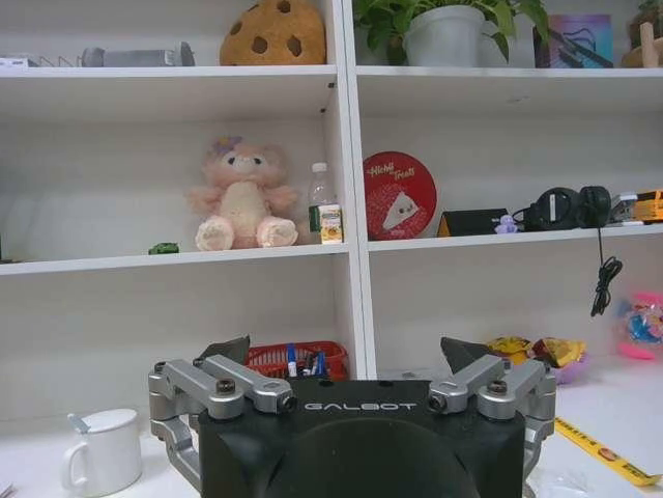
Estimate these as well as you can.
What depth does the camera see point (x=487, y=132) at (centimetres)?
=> Point (x=487, y=132) lies at roughly 108.4 cm from the camera.
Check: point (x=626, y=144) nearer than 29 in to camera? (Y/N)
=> N
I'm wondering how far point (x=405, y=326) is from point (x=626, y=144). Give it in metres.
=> The actual distance between point (x=626, y=144) and point (x=405, y=326) is close to 0.823 m.
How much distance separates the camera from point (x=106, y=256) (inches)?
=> The estimated depth of point (x=106, y=256) from the camera is 37.1 in.
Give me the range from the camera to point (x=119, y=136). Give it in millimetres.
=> Point (x=119, y=136) is at a depth of 955 mm.
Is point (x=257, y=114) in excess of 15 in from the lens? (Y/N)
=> Y
